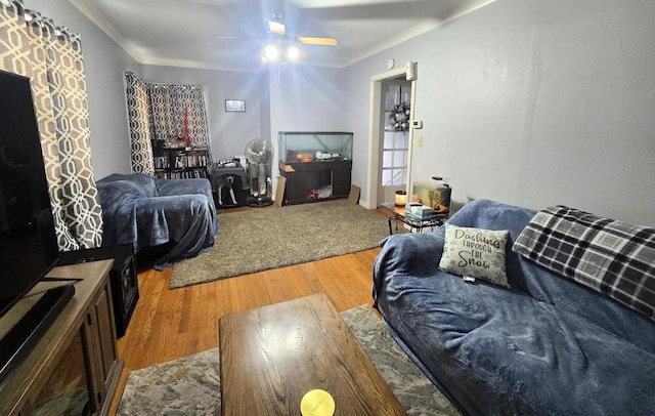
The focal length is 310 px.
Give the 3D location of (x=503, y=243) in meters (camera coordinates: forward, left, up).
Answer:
(1.85, -1.05, -0.21)

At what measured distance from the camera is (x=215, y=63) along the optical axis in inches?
207

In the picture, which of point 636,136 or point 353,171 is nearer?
point 636,136

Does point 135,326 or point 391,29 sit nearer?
point 135,326

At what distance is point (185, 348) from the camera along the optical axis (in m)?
1.82

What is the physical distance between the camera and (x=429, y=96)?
332cm

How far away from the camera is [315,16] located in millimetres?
2975

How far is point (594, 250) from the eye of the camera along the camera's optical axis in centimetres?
149

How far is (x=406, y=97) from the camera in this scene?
4805 millimetres

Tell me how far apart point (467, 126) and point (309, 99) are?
121 inches

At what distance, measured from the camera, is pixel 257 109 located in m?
5.93

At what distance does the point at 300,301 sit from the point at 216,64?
509 cm

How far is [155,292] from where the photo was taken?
7.91ft

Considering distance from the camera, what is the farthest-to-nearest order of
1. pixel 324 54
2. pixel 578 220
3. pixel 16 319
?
pixel 324 54 > pixel 578 220 > pixel 16 319

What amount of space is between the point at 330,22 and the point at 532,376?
10.8 ft

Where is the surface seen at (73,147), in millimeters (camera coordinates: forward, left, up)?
(2188, 1801, 431)

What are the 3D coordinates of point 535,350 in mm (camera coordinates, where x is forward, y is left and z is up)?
(1257, -847, -581)

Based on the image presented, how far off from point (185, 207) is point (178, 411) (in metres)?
1.85

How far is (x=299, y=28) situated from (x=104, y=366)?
3296mm

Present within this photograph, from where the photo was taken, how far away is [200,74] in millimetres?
5414

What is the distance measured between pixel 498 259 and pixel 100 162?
3.61 metres

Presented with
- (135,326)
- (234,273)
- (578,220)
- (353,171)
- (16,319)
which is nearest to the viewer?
(16,319)

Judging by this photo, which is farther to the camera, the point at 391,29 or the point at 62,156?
the point at 391,29
